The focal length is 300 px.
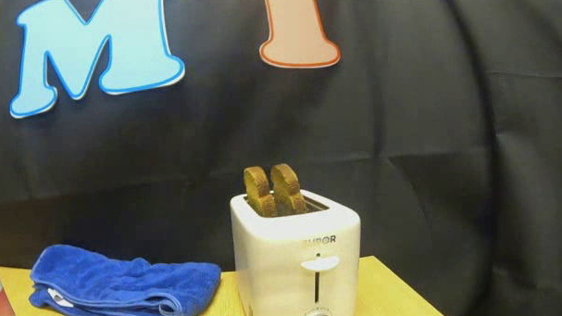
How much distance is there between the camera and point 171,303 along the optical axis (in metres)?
0.311

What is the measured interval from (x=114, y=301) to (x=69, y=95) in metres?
0.405

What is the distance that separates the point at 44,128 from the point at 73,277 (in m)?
0.316

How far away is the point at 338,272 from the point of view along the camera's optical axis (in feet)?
0.947

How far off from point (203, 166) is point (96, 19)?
38.4 centimetres

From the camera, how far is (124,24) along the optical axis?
433 millimetres

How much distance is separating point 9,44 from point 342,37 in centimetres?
68.7

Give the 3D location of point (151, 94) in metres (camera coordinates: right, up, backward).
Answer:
(-0.211, 0.127, -0.455)

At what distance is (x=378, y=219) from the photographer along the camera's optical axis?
56.7 centimetres

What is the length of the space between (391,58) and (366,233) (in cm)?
40.4

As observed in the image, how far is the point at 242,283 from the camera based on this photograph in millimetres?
384

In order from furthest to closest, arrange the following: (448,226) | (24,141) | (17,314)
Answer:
(448,226) > (24,141) > (17,314)

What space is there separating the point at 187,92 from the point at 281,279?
36.8 centimetres

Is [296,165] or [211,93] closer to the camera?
[211,93]

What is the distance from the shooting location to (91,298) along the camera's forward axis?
0.326m

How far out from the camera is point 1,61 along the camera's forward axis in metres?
0.372

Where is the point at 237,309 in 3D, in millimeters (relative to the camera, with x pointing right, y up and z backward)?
(-54, -250, -378)

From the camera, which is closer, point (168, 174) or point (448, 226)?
point (168, 174)

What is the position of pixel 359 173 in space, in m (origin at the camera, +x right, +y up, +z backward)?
(0.155, -0.031, -0.562)

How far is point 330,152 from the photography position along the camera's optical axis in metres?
0.550

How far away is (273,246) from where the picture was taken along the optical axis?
0.907 feet

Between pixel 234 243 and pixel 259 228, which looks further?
pixel 234 243

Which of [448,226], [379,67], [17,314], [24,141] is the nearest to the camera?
[17,314]
